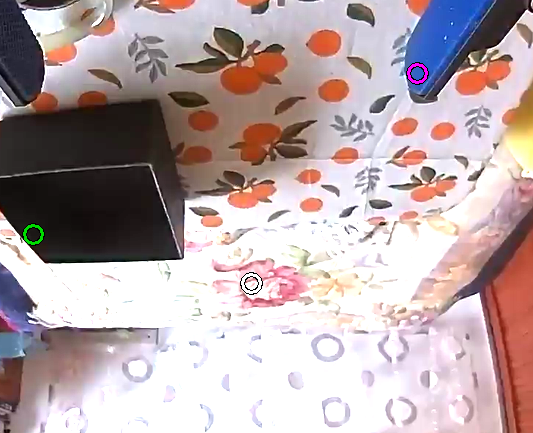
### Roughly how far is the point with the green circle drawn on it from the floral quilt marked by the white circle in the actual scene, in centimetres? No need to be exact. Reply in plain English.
The floral quilt marked by the white circle lies at a distance from the point with the green circle drawn on it of about 90 centimeters.

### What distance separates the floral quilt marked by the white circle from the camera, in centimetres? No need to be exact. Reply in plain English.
The distance from the camera to the floral quilt marked by the white circle is 121 centimeters.

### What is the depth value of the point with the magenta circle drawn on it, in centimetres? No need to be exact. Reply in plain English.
The camera is separated from the point with the magenta circle drawn on it by 10 centimeters.

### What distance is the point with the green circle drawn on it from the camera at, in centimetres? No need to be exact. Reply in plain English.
The camera is separated from the point with the green circle drawn on it by 34 centimeters.

